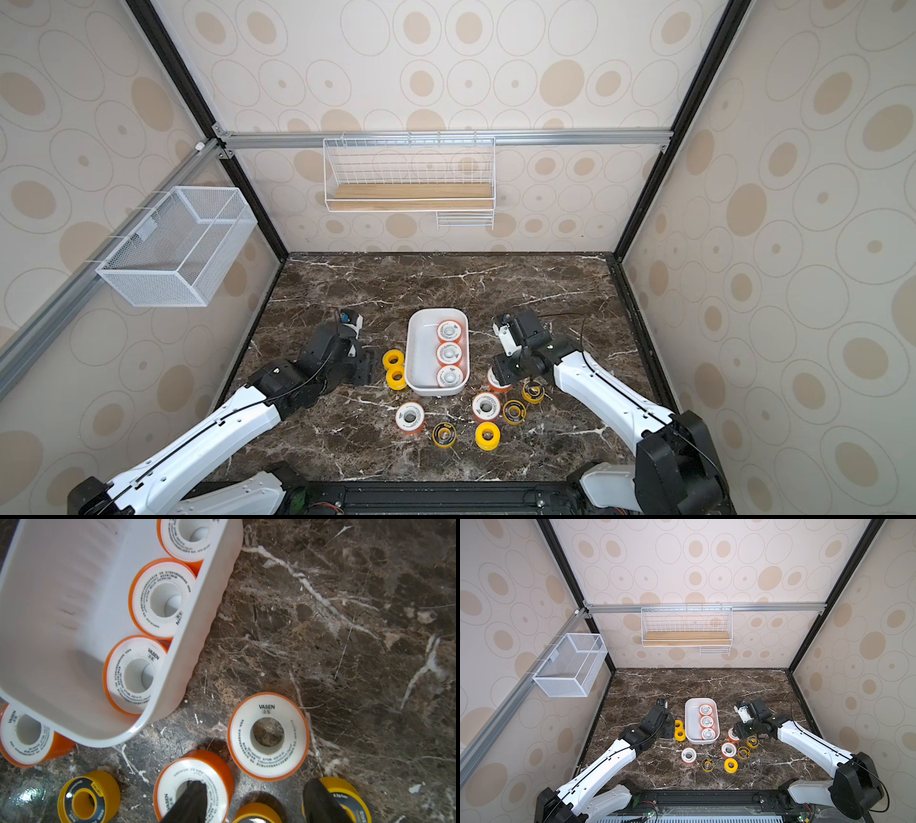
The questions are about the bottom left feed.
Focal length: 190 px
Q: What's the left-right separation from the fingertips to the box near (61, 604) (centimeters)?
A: 19.5 centimeters to the left.
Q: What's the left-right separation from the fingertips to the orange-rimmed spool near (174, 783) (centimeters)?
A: 7.6 centimeters to the left.
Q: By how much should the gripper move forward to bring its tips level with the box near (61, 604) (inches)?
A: 5.3 inches.
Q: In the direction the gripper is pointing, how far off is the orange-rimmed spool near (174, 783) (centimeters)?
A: 5.3 centimeters.
